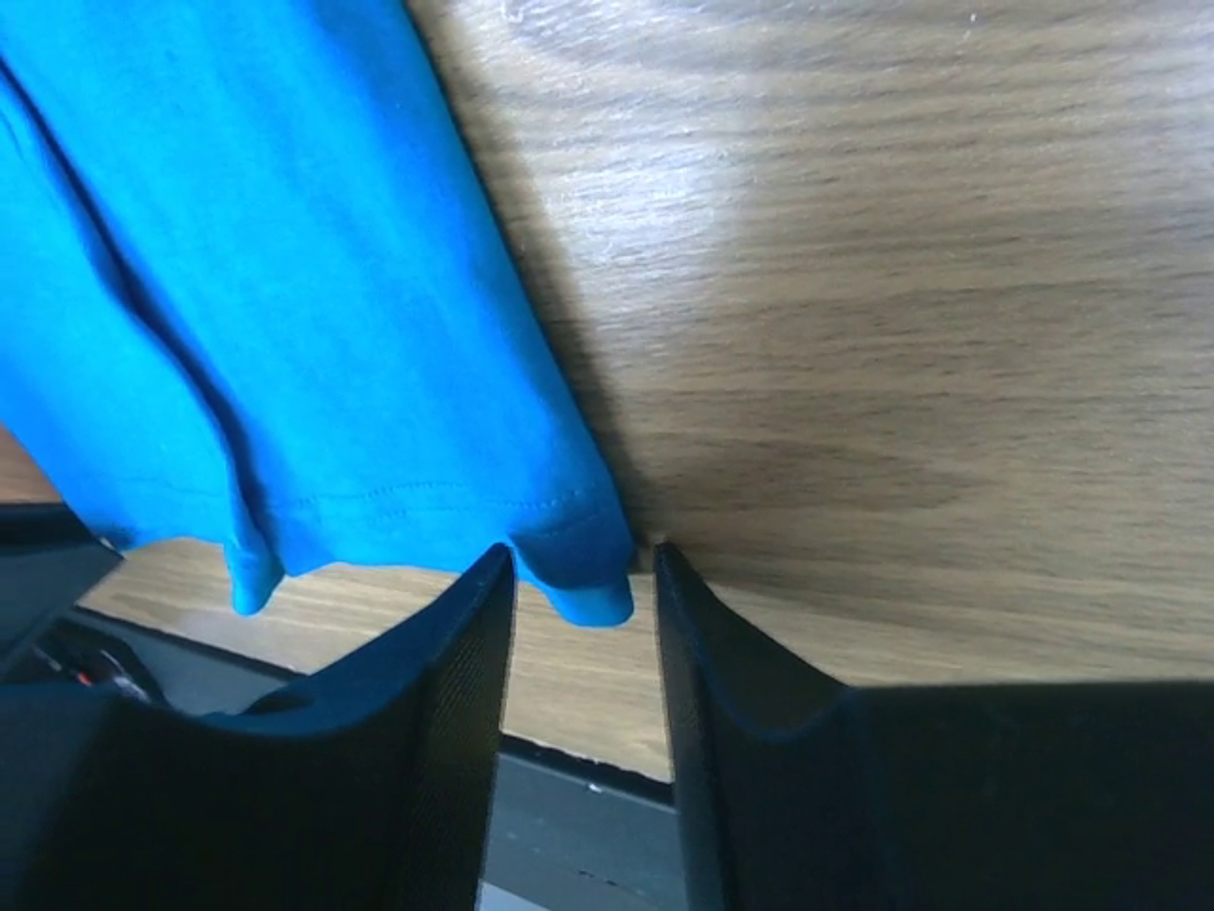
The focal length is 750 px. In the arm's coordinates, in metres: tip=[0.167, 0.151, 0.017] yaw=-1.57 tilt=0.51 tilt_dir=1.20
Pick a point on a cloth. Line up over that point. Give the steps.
Cloth: at (275, 352)
Spot straight below the gripper: (581, 558)
Gap right in the picture: about -0.071 m
Gap up in the picture: about 0.029 m
Picture right, in the arm's axes = (cos(yaw), sin(yaw)) = (cos(-1.57), sin(-1.57)) = (0.001, -1.000)
Picture up, in the arm's axes = (-sin(yaw), cos(yaw)) = (1.000, 0.001)
Move = gap right * picture right + gap up * picture up = -0.071 * (0.001, -1.000) + 0.029 * (1.000, 0.001) = (0.029, 0.071) m
New position = tip + move = (0.167, 0.151) + (0.029, 0.071) = (0.196, 0.222) m
Length of the move = sqrt(0.029^2 + 0.071^2) = 0.077 m
Lined up before the move (within 0.02 m)? 0.077 >= 0.02, so no
